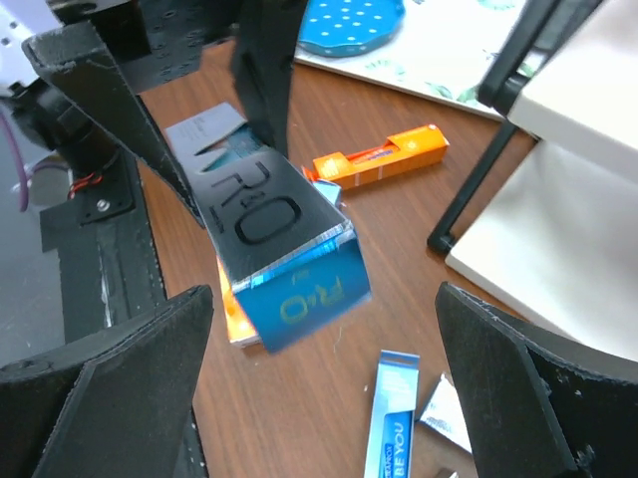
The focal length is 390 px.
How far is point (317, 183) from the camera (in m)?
0.450
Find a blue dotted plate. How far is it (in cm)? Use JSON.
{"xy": [340, 27], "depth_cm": 61.7}
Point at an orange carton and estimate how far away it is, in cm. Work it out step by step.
Location: (417, 148)
Endpoints: (317, 178), (445, 140)
Span in the image = sqrt((445 - 317)**2 + (178 - 140)**2) = 134 px
Real span ~ 16.1 cm
Depth = focal length * real span / span in the image = 390 * 16.1 / 134 = 46.9 cm
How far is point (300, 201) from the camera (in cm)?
15.5
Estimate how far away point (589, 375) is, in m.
0.063
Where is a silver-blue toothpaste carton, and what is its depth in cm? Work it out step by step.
Location: (389, 453)
Endpoints: (372, 413), (412, 418)
Span in the image = sqrt((412 - 372)**2 + (418 - 413)**2) = 40 px
Real span ~ 3.6 cm
Depth = focal length * real span / span in the image = 390 * 3.6 / 40 = 35.1 cm
